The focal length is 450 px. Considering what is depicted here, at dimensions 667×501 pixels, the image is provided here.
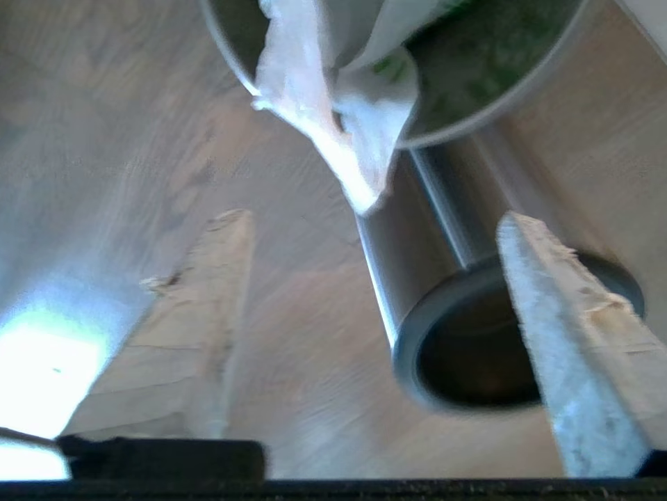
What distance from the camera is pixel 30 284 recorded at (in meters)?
0.710

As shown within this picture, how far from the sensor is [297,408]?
3.174ft

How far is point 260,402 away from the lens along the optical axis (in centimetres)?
94.8

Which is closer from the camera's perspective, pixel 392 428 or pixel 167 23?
pixel 167 23

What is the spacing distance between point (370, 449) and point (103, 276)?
756 millimetres

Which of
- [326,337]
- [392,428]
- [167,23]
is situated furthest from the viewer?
[392,428]

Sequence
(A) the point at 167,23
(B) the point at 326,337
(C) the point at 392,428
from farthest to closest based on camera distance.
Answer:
(C) the point at 392,428 → (B) the point at 326,337 → (A) the point at 167,23

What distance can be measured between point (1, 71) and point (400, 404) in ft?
2.902

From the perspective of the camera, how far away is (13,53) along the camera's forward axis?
49.5 cm

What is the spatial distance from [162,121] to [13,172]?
0.703 ft

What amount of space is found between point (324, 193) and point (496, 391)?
341 millimetres

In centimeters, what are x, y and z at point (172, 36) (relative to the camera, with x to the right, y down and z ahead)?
(-17.4, -23.2, 49.0)

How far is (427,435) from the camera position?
41.97 inches

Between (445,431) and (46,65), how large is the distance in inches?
40.16

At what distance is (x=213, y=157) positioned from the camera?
592 mm

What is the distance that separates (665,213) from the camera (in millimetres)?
736

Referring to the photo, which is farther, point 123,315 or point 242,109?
point 123,315

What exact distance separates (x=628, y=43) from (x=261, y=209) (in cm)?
51.9

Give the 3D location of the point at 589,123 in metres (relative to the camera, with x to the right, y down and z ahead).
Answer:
(0.357, -0.177, 0.617)

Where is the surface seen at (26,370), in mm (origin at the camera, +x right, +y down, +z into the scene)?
(-572, 224, 843)

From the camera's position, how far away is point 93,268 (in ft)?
2.295

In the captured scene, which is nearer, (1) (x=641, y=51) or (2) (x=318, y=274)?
(1) (x=641, y=51)

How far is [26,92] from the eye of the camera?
1.715 ft
